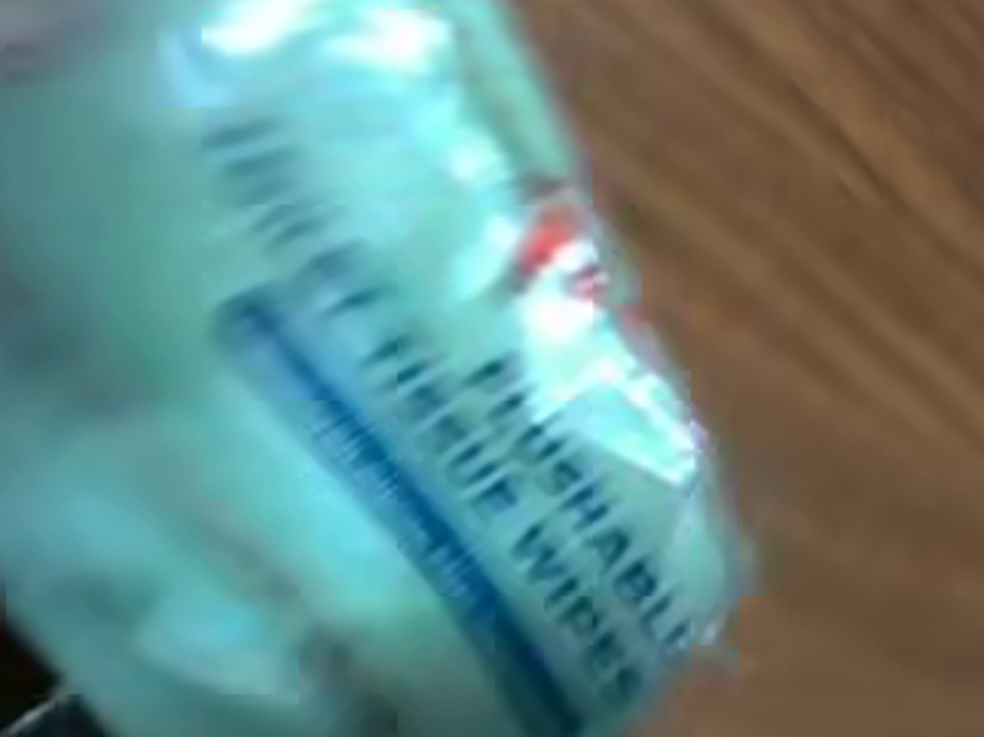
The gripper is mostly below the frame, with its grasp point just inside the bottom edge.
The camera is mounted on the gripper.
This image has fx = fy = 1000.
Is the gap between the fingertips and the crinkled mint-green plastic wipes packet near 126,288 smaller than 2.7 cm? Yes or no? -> No
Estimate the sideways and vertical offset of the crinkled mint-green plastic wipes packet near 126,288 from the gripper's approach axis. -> 4.6 cm to the left, 3.7 cm up
